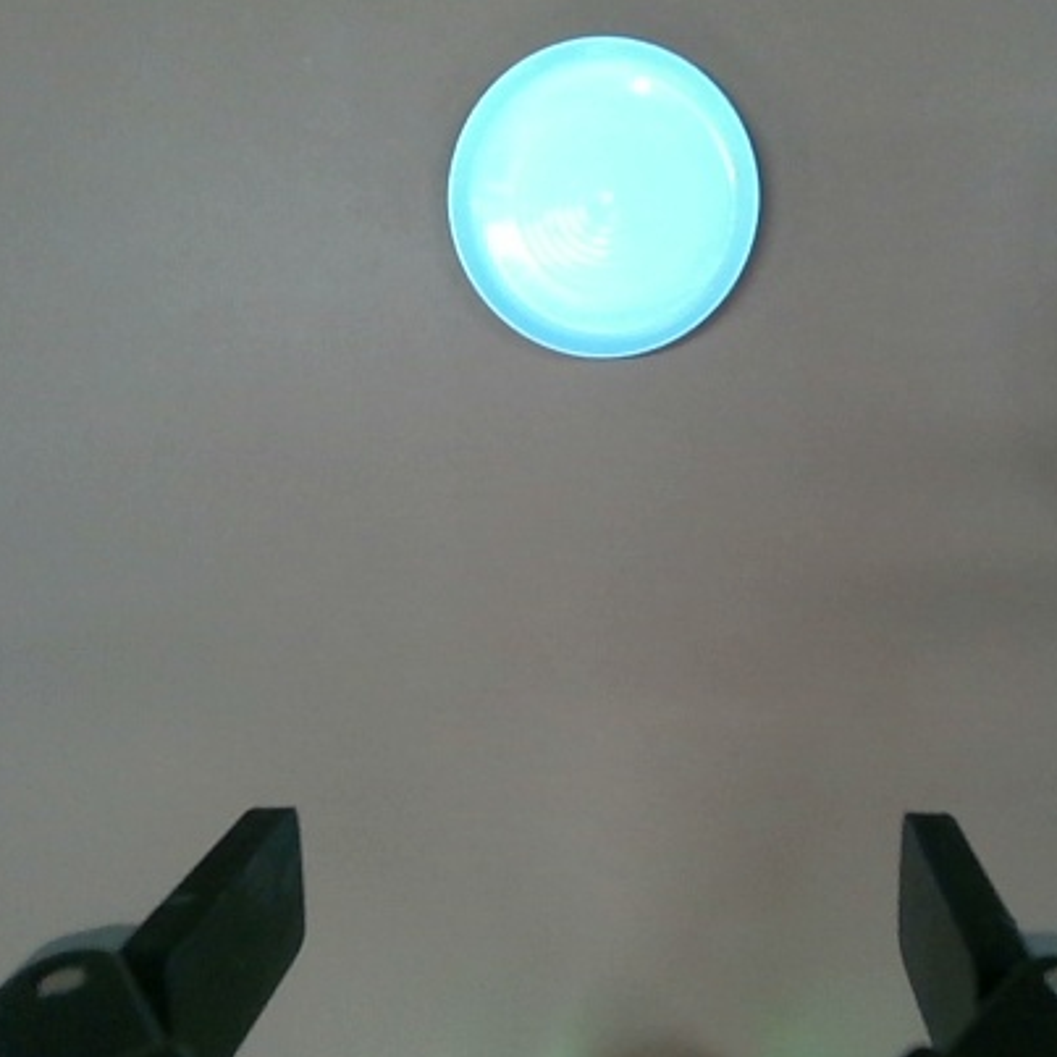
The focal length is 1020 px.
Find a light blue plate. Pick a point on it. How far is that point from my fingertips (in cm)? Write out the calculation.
Where the fingertips would meet: pixel (600, 870), depth ≈ 16.4 cm
Light blue plate: pixel (607, 184), depth ≈ 61.0 cm
Forward = object depth - fingertip depth = 61.0 - 16.4 = 44.6 cm
Right of the fingertips ≈ -2.4 cm
Down from the fingertips ≈ -24.3 cm
Distance = sqrt(forward^2 + right^2 + down^2) = sqrt(44.6^2 + (-2.4)^2 + (-24.3)^2) = 50.8 cm
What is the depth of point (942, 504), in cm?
63.7
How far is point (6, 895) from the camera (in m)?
0.719
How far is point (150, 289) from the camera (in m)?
0.643
